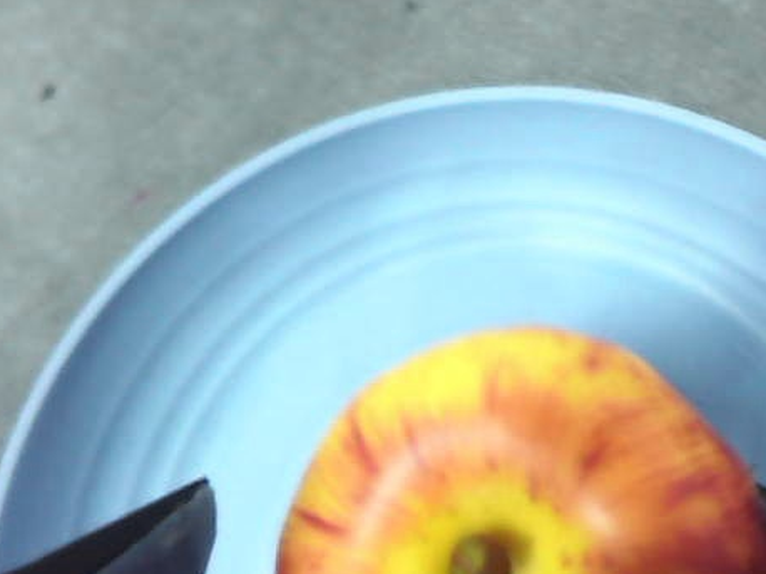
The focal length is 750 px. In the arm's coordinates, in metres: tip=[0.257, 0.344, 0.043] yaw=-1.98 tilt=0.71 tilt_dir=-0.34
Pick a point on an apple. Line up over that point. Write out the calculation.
Apple: pixel (520, 541)
Where the gripper would land: (484, 499)
Gap right in the image ≈ 0.007 m
Gap up in the image ≈ -0.011 m
Image right, in the arm's axes = (cos(yaw), sin(yaw)) = (cos(-1.98), sin(-1.98)) = (-0.398, -0.917)
Image up, in the arm's axes = (-sin(yaw), cos(yaw)) = (0.917, -0.398)
Move = gap right * image right + gap up * image up = 0.007 * (-0.398, -0.917) + (-0.011) * (0.917, -0.398) = (-0.013, -0.002) m
New position = tip + move = (0.257, 0.344) + (-0.013, -0.002) = (0.244, 0.342) m
Length of the move = sqrt((-0.013)^2 + (-0.002)^2) = 0.013 m
Lined up to begin with (within 0.02 m)? 0.013 < 0.02, so yes
